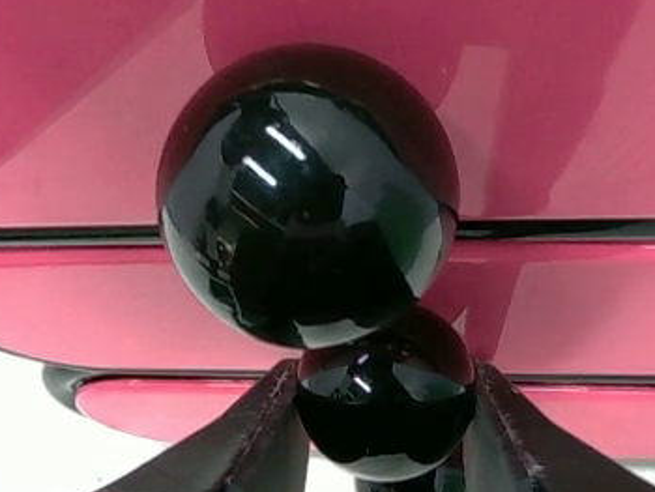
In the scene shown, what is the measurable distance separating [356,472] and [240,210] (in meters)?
0.06

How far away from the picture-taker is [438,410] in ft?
0.37

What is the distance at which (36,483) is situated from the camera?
0.23 metres

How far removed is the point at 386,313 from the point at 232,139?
2.4cm

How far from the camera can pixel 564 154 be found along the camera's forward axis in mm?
87

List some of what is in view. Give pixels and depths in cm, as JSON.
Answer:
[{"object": "bigger top knob", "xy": [309, 191], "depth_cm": 7.1}]

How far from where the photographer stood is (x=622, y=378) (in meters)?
0.14

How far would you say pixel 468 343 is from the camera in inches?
5.25

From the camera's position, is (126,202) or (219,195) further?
(126,202)

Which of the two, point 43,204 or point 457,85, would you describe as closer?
point 457,85

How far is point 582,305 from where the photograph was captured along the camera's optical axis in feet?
0.38

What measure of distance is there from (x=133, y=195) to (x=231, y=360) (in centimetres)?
5.6

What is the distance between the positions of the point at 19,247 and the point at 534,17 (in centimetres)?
9.2

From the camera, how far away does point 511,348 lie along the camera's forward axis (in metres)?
0.13

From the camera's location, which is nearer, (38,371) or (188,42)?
(188,42)

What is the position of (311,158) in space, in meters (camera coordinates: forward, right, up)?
(0.071, -0.001, 0.008)

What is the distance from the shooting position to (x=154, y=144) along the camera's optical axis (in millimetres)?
96

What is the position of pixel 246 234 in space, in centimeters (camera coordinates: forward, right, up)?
(7.3, -0.8, 0.1)
